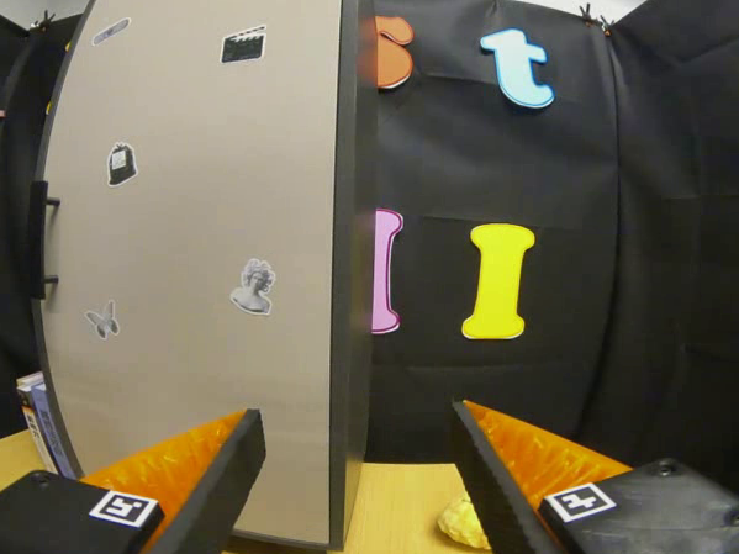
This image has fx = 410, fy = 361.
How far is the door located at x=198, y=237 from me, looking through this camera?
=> 31.1cm.
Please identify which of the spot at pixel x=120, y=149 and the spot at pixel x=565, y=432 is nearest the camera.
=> The spot at pixel x=120, y=149.
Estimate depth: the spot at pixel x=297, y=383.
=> 32.7cm.
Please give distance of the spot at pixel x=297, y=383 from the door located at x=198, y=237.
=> 16.4cm.
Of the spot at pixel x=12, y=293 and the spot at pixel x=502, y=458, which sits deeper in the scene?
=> The spot at pixel x=12, y=293.
